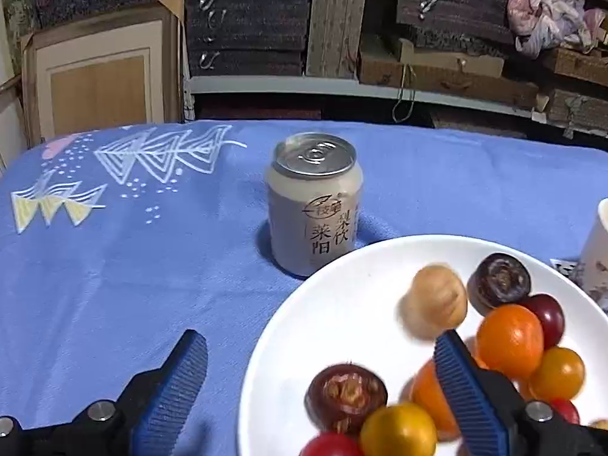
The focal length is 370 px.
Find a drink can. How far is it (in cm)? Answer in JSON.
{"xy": [315, 206], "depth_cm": 22.8}
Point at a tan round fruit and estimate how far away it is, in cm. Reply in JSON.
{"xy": [434, 303], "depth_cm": 21.2}
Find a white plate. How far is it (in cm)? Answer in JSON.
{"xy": [276, 345], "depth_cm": 19.6}
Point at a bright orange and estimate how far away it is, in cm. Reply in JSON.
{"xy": [509, 341], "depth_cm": 17.8}
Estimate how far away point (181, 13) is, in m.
0.919
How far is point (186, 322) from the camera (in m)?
0.240
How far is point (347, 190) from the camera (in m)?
0.232
